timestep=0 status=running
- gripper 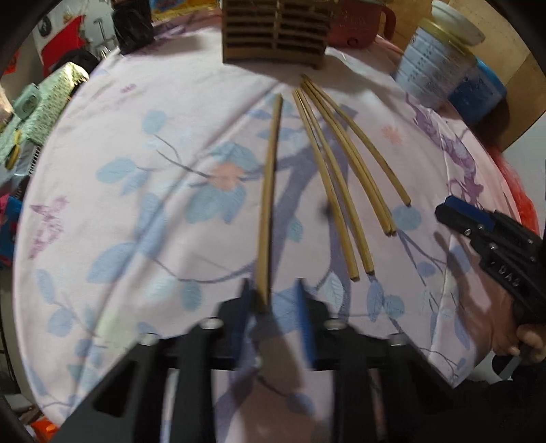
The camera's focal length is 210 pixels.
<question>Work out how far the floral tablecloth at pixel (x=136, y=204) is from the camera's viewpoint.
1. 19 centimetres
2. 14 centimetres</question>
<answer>2. 14 centimetres</answer>
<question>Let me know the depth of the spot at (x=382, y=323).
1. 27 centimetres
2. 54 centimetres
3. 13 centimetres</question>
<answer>3. 13 centimetres</answer>
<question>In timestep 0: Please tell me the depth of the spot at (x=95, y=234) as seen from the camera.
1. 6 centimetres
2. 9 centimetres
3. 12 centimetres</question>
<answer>3. 12 centimetres</answer>
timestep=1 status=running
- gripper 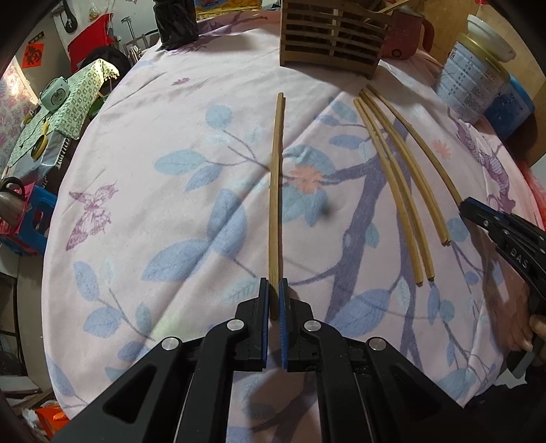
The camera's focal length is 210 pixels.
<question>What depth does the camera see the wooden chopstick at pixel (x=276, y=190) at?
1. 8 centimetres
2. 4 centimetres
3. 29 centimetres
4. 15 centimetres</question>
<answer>4. 15 centimetres</answer>
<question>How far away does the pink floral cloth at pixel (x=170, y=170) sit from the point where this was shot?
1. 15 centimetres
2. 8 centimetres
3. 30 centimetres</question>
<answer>1. 15 centimetres</answer>
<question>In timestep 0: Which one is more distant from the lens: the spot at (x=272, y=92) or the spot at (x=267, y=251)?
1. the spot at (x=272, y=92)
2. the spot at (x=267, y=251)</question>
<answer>1. the spot at (x=272, y=92)</answer>
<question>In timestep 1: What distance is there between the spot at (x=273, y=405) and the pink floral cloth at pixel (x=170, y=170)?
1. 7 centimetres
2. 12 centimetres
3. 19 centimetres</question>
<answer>3. 19 centimetres</answer>
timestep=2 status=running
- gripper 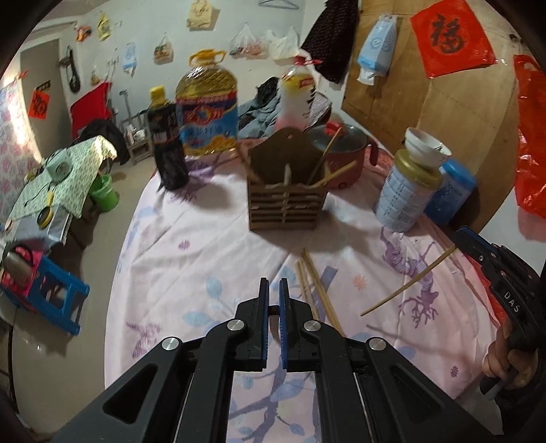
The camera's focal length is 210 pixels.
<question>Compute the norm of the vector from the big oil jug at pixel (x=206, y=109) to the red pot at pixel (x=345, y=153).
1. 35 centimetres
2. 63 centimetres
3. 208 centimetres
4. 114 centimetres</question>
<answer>1. 35 centimetres</answer>
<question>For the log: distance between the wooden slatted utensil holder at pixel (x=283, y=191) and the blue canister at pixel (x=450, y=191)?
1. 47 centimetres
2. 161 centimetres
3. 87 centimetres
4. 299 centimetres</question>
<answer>1. 47 centimetres</answer>
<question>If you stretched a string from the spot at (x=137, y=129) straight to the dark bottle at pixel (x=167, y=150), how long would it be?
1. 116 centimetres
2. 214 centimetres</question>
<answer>2. 214 centimetres</answer>
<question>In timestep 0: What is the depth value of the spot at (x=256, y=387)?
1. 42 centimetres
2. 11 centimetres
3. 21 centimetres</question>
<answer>2. 11 centimetres</answer>
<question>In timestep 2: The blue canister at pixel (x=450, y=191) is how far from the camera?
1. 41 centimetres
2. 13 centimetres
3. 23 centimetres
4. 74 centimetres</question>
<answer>1. 41 centimetres</answer>
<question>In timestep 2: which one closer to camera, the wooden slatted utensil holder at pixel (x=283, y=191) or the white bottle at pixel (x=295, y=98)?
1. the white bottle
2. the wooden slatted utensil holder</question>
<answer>2. the wooden slatted utensil holder</answer>
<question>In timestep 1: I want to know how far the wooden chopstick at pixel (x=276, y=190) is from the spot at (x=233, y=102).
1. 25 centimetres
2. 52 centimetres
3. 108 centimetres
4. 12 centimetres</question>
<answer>4. 12 centimetres</answer>
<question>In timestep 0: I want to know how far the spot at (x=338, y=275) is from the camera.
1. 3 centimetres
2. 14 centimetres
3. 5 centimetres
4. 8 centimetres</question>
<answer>2. 14 centimetres</answer>
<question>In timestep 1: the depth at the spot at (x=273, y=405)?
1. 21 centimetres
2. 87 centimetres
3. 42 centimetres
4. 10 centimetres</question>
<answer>4. 10 centimetres</answer>
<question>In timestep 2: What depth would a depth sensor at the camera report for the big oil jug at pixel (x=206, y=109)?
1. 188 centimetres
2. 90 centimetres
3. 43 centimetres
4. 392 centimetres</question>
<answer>3. 43 centimetres</answer>
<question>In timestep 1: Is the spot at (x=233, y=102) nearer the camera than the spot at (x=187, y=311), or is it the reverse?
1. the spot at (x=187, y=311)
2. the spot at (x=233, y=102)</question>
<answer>1. the spot at (x=187, y=311)</answer>
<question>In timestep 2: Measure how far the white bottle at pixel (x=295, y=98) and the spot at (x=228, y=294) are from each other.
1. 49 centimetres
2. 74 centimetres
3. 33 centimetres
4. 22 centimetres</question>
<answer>1. 49 centimetres</answer>
